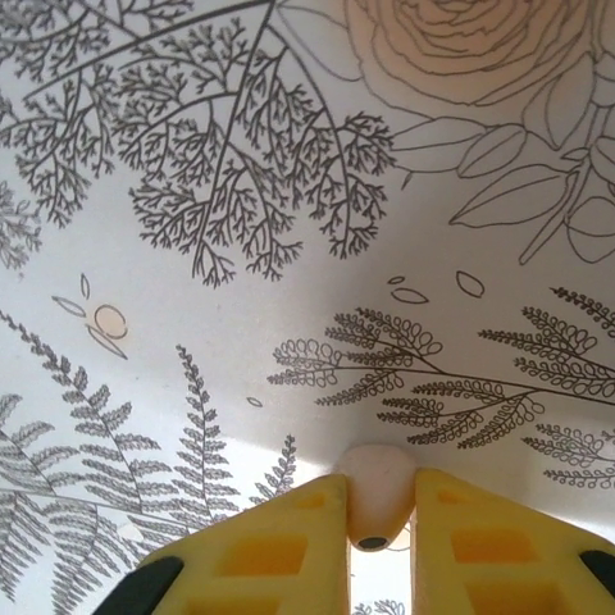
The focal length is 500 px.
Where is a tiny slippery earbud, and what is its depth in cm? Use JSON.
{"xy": [378, 470], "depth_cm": 9.3}
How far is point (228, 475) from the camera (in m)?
0.109
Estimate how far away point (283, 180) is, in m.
0.083
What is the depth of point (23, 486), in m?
0.127
